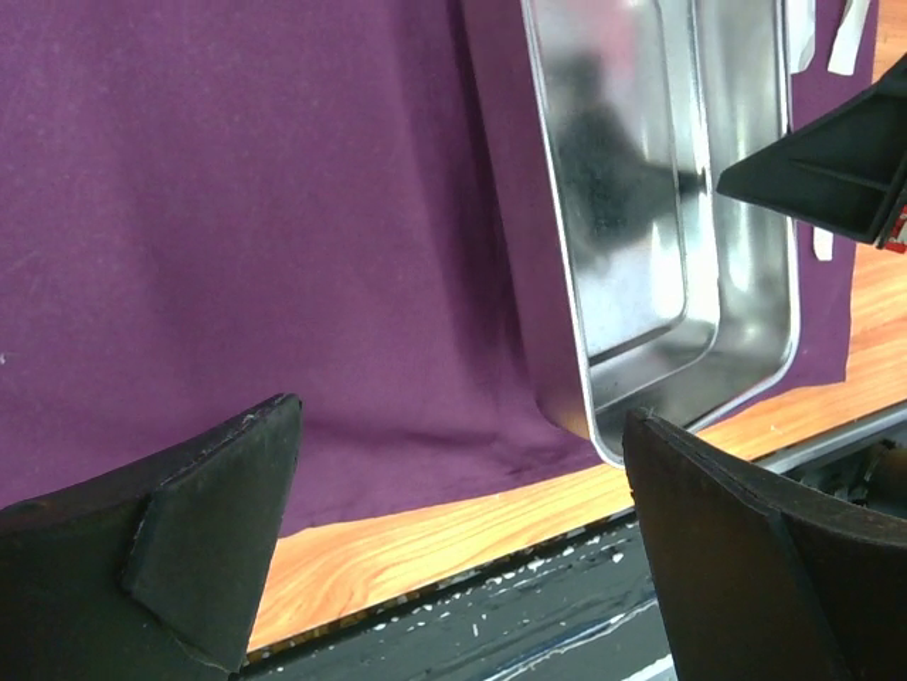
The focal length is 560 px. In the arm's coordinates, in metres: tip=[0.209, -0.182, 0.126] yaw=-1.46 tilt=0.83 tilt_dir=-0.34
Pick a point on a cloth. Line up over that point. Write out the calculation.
Cloth: pixel (250, 212)
Going straight down, the gripper lands at: (355, 351)
Offset right in the image ≈ -0.043 m
Offset up in the image ≈ 0.059 m
Image right, in the arm's axes = (cos(yaw), sin(yaw)) = (cos(-1.46), sin(-1.46)) = (0.111, -0.994)
Image up, in the arm's axes = (-sin(yaw), cos(yaw)) = (0.994, 0.111)
Move = offset right × image right + offset up × image up = -0.043 × (0.111, -0.994) + 0.059 × (0.994, 0.111) = (0.054, 0.049) m
New position = tip + move = (0.209, -0.182) + (0.054, 0.049) = (0.263, -0.133) m
Length of the move = √(0.054² + 0.049²) = 0.073 m
Lined up already (within 0.02 m)? 0.073 ≥ 0.02, so no
